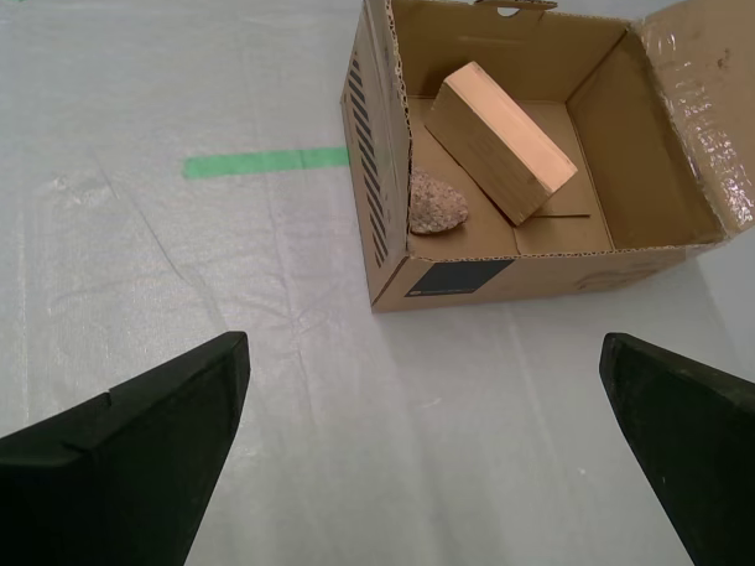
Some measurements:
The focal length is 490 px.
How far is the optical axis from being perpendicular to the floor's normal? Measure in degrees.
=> ~67 deg
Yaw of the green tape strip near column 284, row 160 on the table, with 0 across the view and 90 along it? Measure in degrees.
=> ~13 deg
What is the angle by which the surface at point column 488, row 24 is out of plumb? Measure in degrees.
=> ~2 deg
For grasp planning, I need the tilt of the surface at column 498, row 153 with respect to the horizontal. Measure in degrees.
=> ~89 deg
